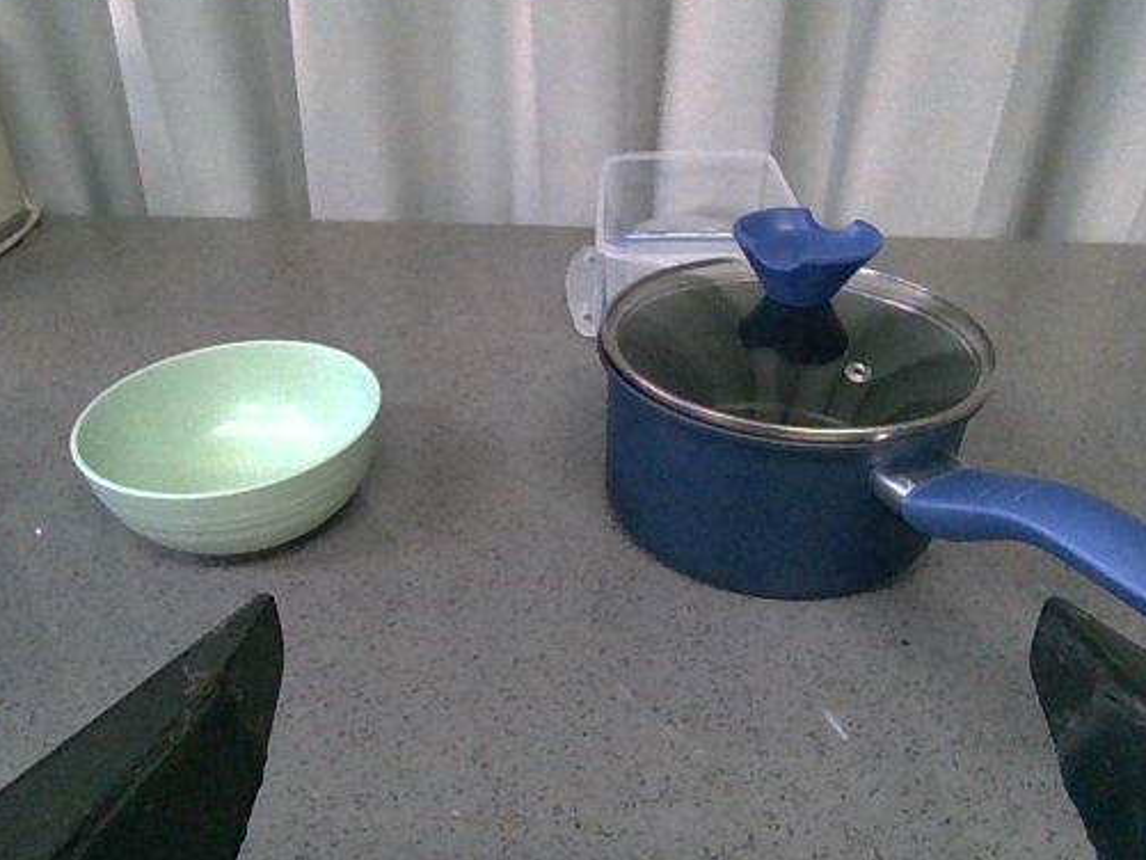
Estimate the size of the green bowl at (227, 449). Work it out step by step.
Actual span: about 12.5 cm
Edge pixels: (72, 448), (371, 448)
Span in pixels = 371 - 72 = 299 px
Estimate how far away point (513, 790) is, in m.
0.305
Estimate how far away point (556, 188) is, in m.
0.759
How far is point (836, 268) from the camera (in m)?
0.356
